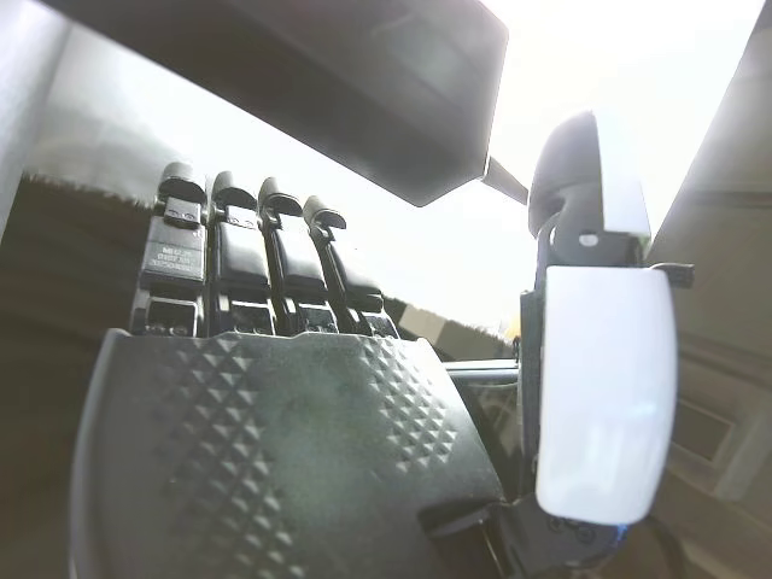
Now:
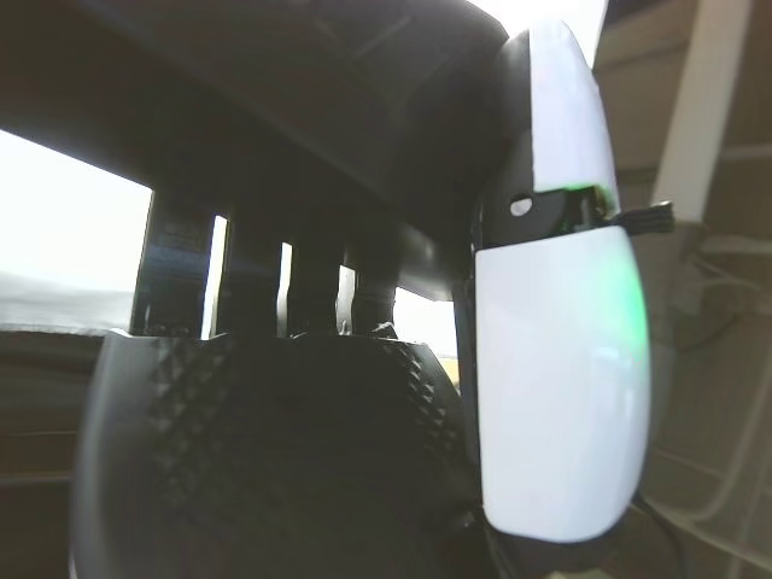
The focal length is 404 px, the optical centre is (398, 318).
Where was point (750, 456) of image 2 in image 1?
out of view
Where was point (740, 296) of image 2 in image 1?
out of view
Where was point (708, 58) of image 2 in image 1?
out of view
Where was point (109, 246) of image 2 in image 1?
[277, 172]
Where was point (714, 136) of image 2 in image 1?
out of view
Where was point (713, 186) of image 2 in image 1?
out of view
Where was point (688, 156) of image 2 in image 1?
out of view
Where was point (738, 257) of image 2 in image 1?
out of view
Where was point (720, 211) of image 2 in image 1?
out of view
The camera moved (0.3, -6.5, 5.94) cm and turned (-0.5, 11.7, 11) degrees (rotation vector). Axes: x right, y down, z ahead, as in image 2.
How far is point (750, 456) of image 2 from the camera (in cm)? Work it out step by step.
Match in image 1: out of view, so can't triangulate
Depth: about 154.5 cm
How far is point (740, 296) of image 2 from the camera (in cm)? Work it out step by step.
Match in image 1: out of view, so can't triangulate
Depth: about 155.1 cm
